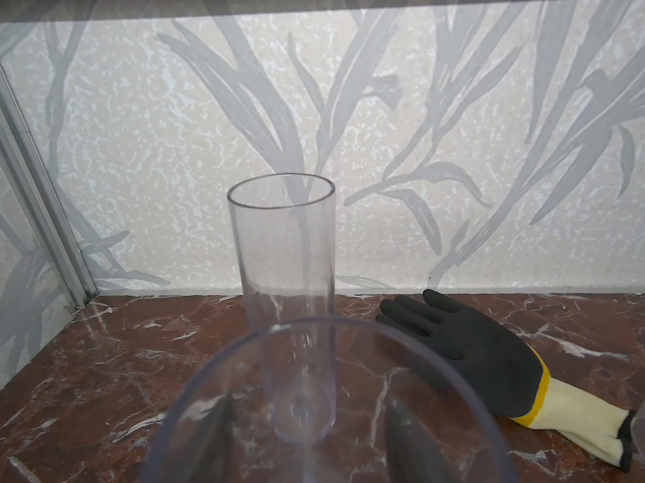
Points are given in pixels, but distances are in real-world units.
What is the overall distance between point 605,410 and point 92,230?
67.8 cm

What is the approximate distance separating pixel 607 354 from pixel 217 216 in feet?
1.74

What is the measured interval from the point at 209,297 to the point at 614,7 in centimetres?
61.0

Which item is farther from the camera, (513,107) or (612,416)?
(513,107)

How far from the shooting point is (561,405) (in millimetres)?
291

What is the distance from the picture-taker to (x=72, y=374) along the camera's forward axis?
1.104ft

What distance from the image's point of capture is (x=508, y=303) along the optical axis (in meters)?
0.44

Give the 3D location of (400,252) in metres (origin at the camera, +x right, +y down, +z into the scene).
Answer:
(0.123, 0.017, 0.480)

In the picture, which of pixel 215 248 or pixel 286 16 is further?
pixel 215 248

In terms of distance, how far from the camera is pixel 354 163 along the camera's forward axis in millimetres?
420

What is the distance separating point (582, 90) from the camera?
0.39 meters

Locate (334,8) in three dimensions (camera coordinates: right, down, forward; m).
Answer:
(0.013, -0.250, 0.342)

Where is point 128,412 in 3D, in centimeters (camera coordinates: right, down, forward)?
(-20.4, 16.8, 29.6)

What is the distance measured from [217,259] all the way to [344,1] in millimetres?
375

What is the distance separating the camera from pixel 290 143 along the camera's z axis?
40.6cm

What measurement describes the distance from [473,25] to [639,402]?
0.41m

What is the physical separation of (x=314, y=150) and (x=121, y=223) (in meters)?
0.32

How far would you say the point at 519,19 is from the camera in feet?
1.15

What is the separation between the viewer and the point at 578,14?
13.81 inches

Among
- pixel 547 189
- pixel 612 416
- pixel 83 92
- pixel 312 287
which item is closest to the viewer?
pixel 312 287

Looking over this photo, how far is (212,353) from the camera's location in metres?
0.36

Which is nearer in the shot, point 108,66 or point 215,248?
point 108,66

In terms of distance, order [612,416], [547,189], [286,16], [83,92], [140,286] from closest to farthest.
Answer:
[612,416], [286,16], [83,92], [547,189], [140,286]
